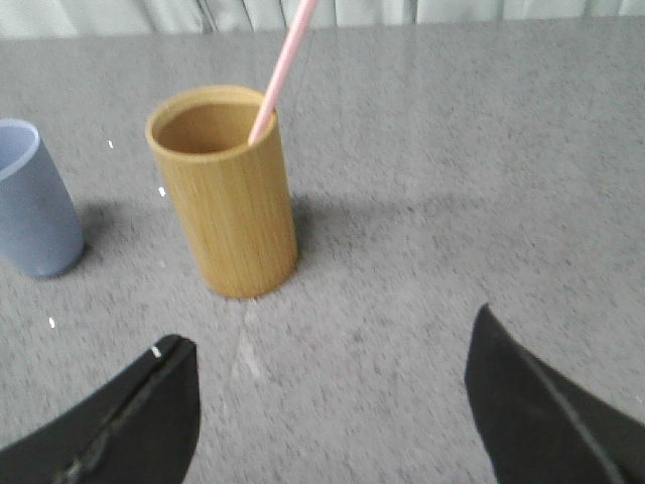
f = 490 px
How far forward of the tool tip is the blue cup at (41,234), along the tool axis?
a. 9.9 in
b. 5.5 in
a
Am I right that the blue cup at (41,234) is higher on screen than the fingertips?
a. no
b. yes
b
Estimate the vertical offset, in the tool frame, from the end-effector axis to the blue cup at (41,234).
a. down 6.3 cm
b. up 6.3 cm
a
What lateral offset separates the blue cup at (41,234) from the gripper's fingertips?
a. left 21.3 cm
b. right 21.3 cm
a
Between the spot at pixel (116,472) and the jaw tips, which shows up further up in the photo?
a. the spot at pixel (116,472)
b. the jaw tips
b
